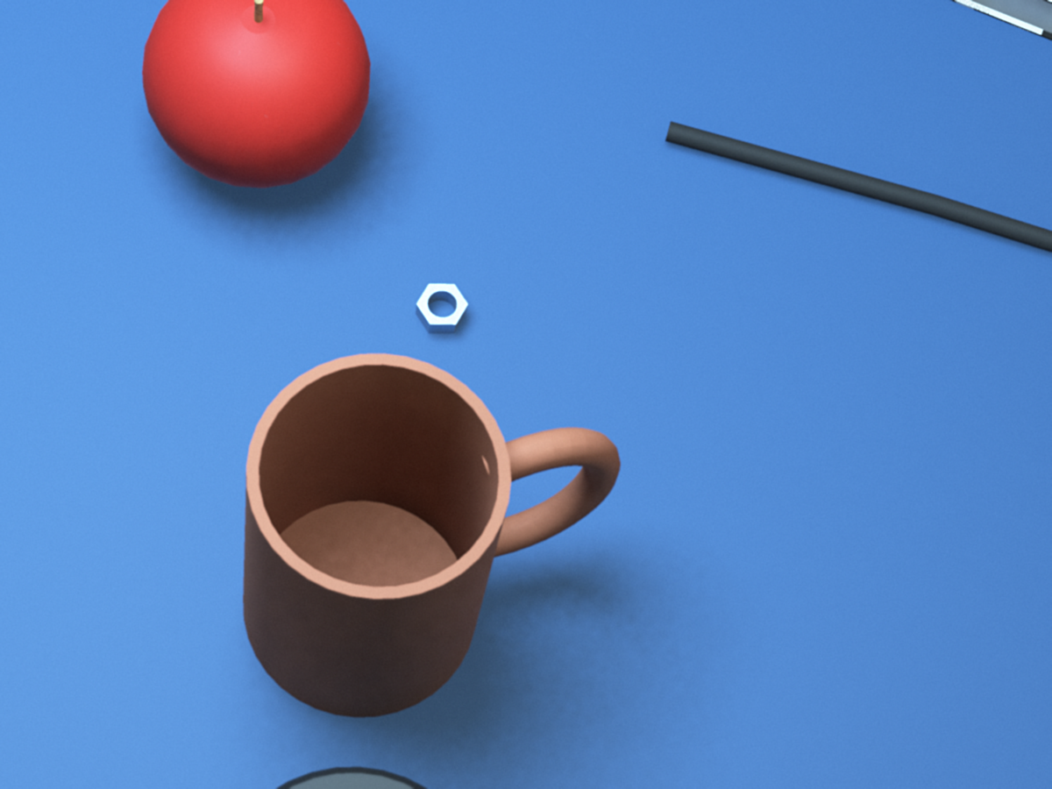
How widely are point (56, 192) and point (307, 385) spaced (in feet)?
0.520

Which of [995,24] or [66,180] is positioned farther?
[995,24]

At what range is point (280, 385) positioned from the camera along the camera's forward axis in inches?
30.75

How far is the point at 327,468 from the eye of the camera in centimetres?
73.7

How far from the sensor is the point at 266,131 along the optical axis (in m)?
0.761

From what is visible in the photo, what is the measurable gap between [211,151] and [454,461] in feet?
0.403

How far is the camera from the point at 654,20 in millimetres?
844

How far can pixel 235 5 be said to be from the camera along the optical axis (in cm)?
76.1

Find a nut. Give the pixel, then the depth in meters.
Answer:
(444, 295), 0.794 meters

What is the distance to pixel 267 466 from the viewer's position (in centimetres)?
69.4

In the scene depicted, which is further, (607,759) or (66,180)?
(66,180)

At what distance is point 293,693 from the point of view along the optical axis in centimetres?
74.1

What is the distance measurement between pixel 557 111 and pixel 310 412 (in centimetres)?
17.3

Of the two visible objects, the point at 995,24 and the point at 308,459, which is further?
the point at 995,24

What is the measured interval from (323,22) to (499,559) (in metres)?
0.159

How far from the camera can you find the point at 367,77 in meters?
0.782

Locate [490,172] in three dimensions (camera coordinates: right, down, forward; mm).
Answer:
(-11, -67, 816)

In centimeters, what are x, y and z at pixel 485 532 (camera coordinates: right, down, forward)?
(-1.0, 3.4, 66.5)
